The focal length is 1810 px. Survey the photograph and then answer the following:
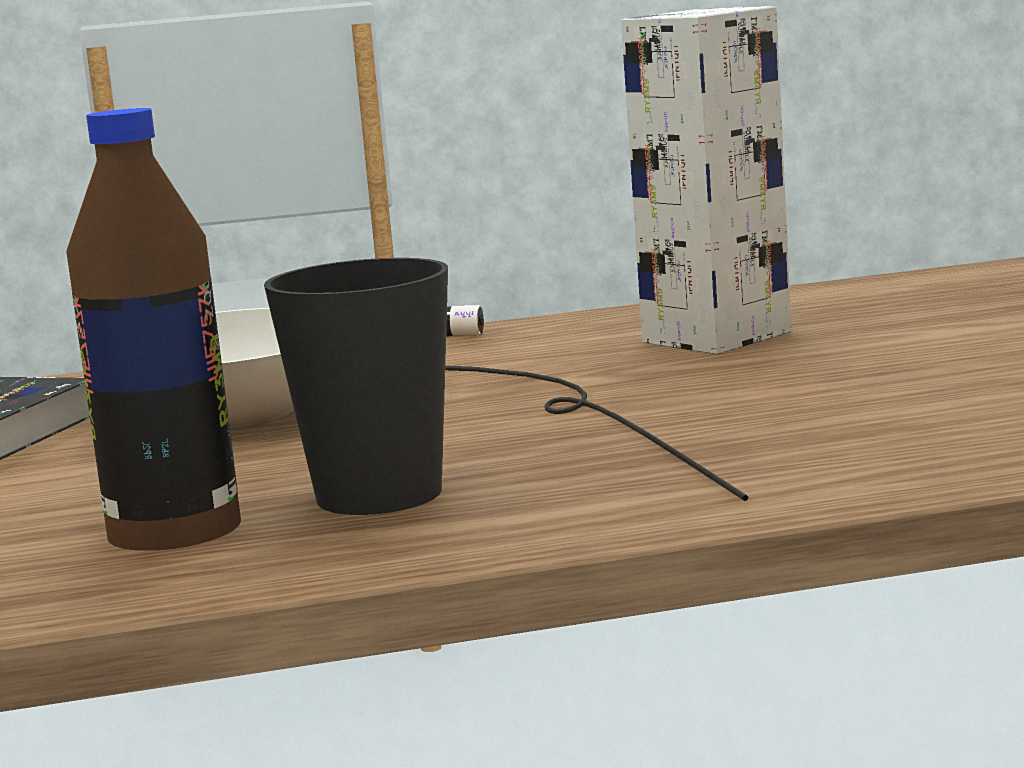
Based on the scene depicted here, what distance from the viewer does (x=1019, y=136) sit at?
427.7 centimetres

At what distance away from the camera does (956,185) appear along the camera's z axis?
14.067 feet

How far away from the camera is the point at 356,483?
88.1 cm

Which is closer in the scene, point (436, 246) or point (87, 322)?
point (87, 322)

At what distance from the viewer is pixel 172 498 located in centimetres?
85.4

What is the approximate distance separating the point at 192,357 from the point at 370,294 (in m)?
0.088

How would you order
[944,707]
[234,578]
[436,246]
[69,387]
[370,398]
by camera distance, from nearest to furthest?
[234,578] < [370,398] < [69,387] < [944,707] < [436,246]

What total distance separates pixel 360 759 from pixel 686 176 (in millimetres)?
1181

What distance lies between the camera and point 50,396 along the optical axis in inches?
42.92

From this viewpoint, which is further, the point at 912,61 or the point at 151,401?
the point at 912,61

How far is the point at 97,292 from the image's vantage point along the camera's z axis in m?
0.833

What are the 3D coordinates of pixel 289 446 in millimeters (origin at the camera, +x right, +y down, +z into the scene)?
(-126, 35, 1023)

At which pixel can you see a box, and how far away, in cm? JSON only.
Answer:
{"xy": [708, 177], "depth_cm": 112.6}

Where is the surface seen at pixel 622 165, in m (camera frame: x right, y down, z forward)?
(0.256, -0.506, 4.188)

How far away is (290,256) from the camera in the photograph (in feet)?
13.617

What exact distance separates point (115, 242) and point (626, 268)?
135.97 inches

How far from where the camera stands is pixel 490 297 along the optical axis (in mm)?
4224

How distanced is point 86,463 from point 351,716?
1.284 meters
